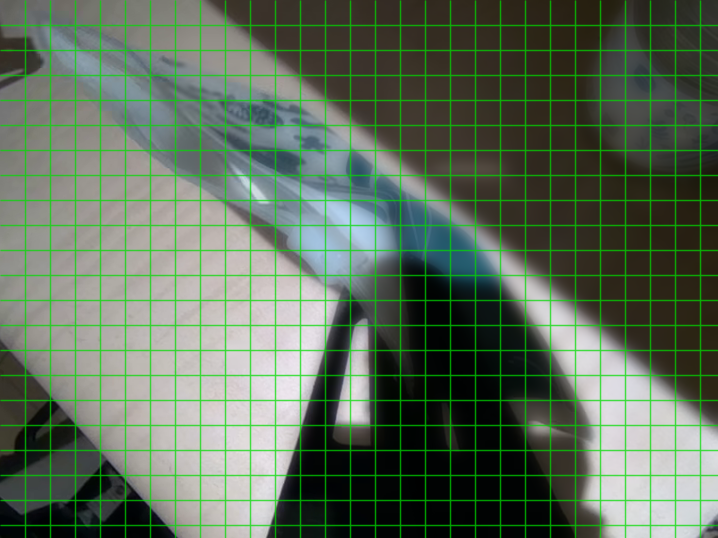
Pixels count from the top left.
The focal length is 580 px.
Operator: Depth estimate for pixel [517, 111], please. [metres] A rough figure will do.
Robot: The z-distance from the camera to pixel [517, 111] is 0.27 m.
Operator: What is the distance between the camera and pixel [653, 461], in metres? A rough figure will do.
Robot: The camera depth at pixel [653, 461] is 0.24 m.
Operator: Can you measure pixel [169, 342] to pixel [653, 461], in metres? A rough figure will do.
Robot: The segment joining pixel [169, 342] and pixel [653, 461] has a length of 0.22 m.
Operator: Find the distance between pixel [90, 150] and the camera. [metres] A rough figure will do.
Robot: Along the camera's viewing axis, pixel [90, 150] is 0.29 m out.
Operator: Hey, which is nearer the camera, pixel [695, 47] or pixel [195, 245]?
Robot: In the comparison between pixel [695, 47] and pixel [195, 245], the closer to the camera is pixel [695, 47].
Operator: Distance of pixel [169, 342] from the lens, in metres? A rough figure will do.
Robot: From where the picture was taken, pixel [169, 342] is about 0.27 m away.
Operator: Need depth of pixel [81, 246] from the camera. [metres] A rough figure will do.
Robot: From where the picture was taken, pixel [81, 246] is about 0.28 m away.
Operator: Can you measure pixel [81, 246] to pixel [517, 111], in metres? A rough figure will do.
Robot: distance from pixel [81, 246] to pixel [517, 111] is roughly 0.22 m
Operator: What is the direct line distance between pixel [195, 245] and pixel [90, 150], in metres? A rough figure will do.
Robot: In the real scene, pixel [195, 245] and pixel [90, 150] are separated by 0.08 m, point to point.
